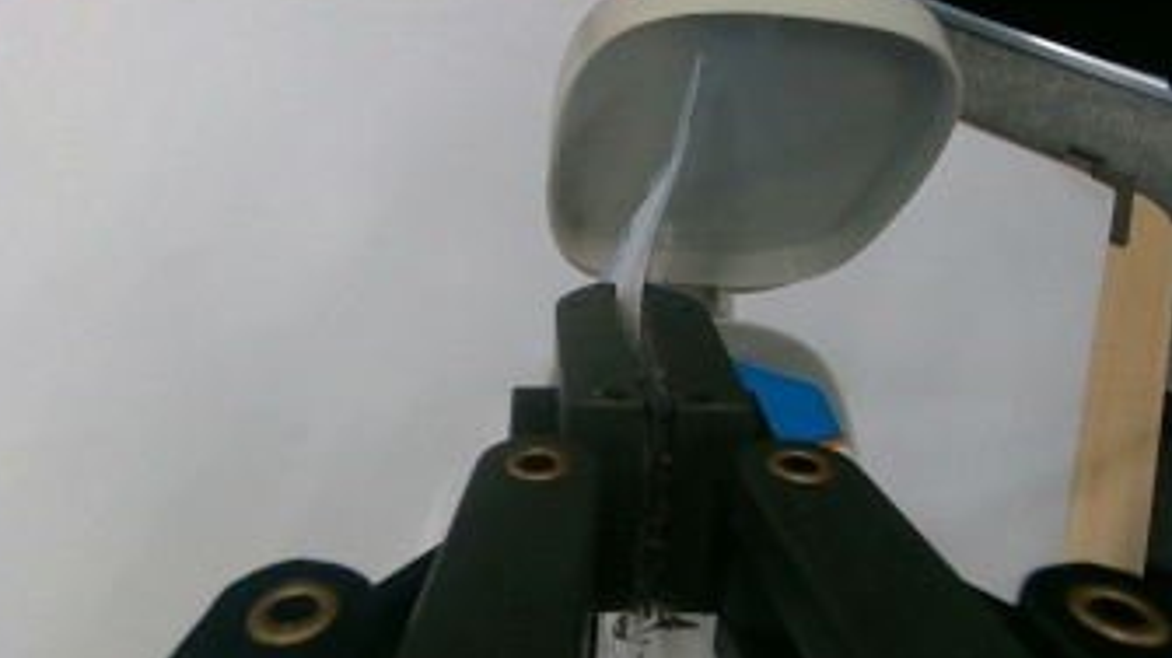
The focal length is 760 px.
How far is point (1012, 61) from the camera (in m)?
1.31
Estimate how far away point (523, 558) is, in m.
0.07
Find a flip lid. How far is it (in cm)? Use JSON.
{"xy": [827, 78], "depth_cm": 13.4}
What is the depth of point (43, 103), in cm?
31.7
